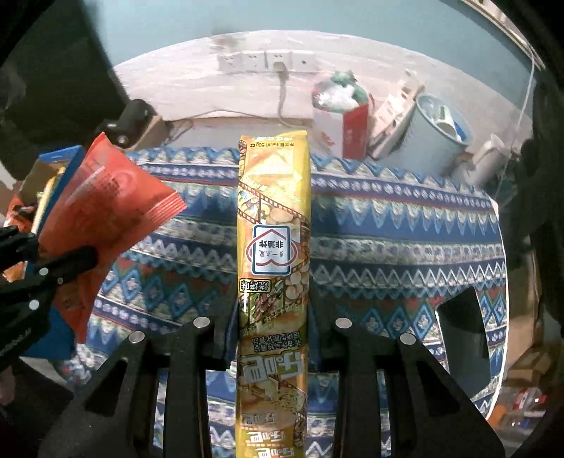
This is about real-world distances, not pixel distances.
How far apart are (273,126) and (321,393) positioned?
2.918ft

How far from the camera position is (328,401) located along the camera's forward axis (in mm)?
169

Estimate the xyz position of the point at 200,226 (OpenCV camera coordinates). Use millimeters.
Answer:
(-90, -2, 258)

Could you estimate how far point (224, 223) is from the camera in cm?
25.9

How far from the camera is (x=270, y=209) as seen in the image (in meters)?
0.106

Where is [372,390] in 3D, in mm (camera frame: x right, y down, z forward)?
(28, 46, 44)

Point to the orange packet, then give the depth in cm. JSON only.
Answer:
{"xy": [109, 211], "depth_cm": 11.5}

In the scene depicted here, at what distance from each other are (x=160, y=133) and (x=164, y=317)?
0.911m

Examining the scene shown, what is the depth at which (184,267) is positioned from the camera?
23.9 cm

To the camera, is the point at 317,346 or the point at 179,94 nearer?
the point at 317,346

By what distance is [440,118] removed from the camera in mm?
440

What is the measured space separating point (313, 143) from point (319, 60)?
12.90 inches

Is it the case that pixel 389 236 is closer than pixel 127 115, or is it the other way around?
pixel 389 236

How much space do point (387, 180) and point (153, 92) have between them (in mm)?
975

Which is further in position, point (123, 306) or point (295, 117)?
point (295, 117)

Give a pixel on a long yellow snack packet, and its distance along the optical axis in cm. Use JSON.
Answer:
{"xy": [274, 218], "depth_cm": 10.5}

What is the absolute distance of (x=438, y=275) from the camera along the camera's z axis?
214 mm

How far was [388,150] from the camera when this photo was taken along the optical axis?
69.7cm

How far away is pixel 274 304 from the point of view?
0.093m
